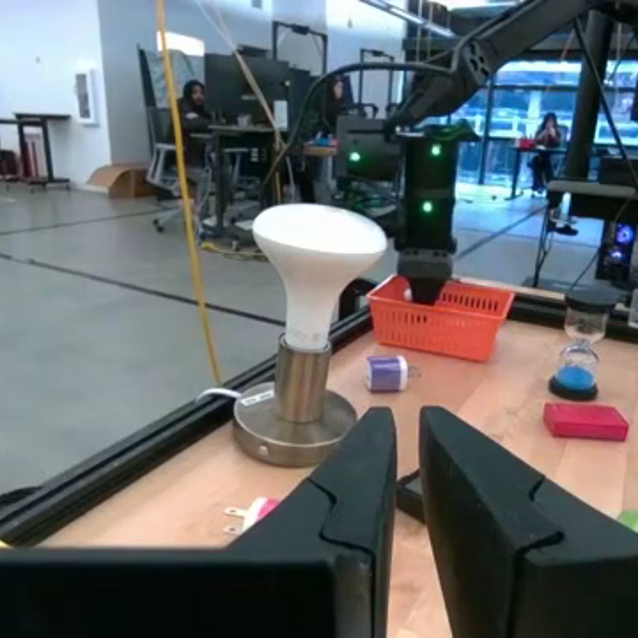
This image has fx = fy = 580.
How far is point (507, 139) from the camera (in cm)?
446.1
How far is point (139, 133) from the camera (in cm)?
575.9
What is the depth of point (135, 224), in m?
4.920
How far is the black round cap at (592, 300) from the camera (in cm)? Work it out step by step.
Actual span: about 4.7 cm
Edges: (566, 300), (619, 300)
Apparent span = 619 - 566 = 53 px
Distance = focal length * actual span / apparent span = 580 * 4.7 / 53 = 51.4 cm
